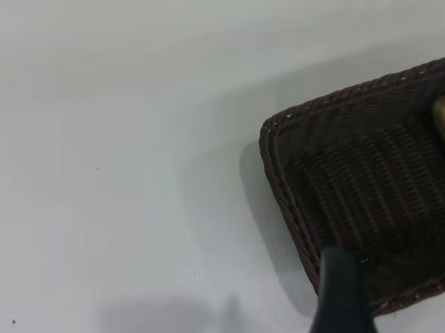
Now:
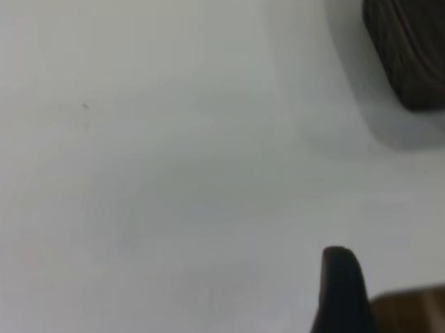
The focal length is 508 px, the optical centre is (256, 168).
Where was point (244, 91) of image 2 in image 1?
[168, 282]
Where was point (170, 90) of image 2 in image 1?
[93, 292]
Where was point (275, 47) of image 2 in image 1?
[193, 226]
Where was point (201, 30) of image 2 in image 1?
[118, 216]
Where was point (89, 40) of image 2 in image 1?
[2, 246]
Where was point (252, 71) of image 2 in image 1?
[173, 257]
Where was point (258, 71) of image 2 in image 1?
[179, 256]
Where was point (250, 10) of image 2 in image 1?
[165, 185]
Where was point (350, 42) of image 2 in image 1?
[264, 210]
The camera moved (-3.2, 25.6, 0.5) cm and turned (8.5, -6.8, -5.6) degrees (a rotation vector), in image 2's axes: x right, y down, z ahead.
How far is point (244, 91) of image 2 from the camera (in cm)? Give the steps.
Same point in image 1: (168, 282)
Lens distortion: small
Without the rotation = (168, 282) rotated by (-8.5, 6.8, 5.6) degrees = (212, 355)
Disparity in y = 355 - 91 = 264 px
Pixels from centre = 355 - 168 = 187 px
Depth = (focal length * move down - pixels from centre * move ahead) / disparity = (508 * 25.6 - 187 * 0.5) / 264 = (13004.8 - 93.5) / 264 = 12911.3 / 264 = 48.9 cm
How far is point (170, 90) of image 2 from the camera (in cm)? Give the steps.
Same point in image 1: (93, 292)
Lens distortion: small
Without the rotation = (93, 292) rotated by (-8.5, 6.8, 5.6) degrees = (136, 356)
Disparity in y = 356 - 90 = 266 px
Pixels from centre = 356 - 168 = 188 px
Depth = (focal length * move down - pixels from centre * move ahead) / disparity = (508 * 25.6 - 188 * 0.5) / 266 = (13004.8 - 94) / 266 = 12910.8 / 266 = 48.5 cm
